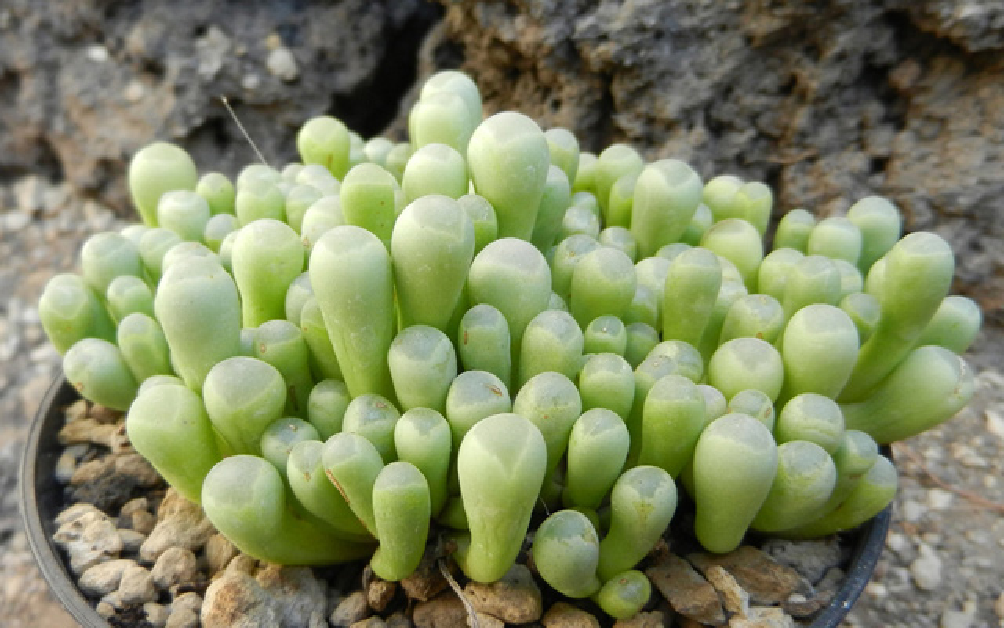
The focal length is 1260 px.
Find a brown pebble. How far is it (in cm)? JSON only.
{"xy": [756, 573], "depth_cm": 13.2}
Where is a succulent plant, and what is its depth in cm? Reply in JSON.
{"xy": [510, 347], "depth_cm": 13.3}
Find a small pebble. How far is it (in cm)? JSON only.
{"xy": [88, 540], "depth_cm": 13.9}
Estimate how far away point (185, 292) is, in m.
0.124
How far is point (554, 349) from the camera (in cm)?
12.7
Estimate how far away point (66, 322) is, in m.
0.147
